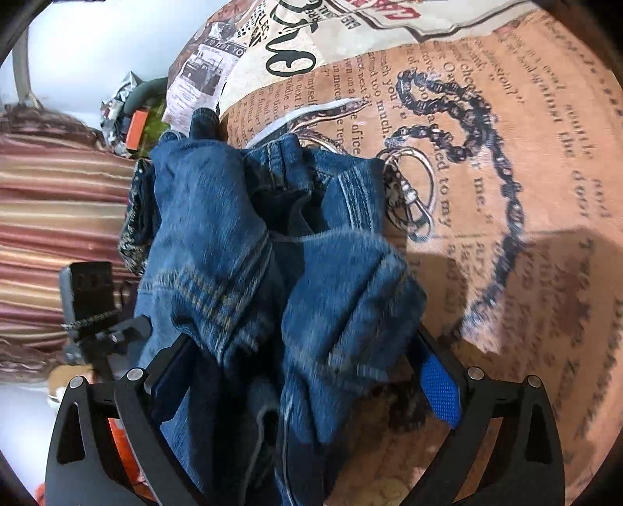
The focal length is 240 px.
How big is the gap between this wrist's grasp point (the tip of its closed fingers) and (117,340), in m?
0.16

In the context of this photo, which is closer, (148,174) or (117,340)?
(117,340)

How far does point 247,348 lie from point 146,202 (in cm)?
35.7

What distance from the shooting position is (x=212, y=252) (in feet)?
0.30

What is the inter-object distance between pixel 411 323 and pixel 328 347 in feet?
0.11

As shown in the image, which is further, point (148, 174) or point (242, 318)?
point (148, 174)

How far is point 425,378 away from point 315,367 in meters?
0.05

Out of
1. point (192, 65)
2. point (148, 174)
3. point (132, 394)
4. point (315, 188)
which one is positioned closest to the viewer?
point (132, 394)

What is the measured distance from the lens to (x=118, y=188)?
4.737 feet

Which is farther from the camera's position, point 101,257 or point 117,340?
point 101,257

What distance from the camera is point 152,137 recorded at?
1.25m

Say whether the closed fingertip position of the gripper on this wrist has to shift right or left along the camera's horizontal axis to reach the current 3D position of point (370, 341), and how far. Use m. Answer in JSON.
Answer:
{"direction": "right", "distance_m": 0.021}

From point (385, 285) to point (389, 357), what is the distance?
0.03 m

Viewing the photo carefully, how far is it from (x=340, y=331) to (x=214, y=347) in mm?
50

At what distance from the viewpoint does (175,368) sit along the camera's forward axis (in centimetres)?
7.3

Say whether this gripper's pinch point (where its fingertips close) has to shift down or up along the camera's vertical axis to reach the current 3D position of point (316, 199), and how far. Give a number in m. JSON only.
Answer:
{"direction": "up", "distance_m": 0.066}

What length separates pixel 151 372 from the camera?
6.6 cm

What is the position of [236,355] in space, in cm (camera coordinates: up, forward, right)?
(-3.9, 8.7, -2.7)

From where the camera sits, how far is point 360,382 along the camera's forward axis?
7.5 cm

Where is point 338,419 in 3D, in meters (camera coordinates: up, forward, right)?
(-0.060, 0.074, 0.013)

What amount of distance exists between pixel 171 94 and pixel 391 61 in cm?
59.5

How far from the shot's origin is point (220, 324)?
88mm

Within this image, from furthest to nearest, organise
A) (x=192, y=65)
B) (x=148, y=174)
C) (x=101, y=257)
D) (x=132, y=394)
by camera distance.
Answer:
(x=101, y=257) > (x=192, y=65) > (x=148, y=174) > (x=132, y=394)

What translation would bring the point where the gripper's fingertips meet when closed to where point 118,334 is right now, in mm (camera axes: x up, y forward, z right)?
(-25, 13, -149)

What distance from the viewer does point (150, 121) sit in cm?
116.8

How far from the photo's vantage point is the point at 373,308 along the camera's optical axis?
0.07m

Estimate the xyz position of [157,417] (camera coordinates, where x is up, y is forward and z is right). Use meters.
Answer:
(-0.053, 0.055, -0.048)
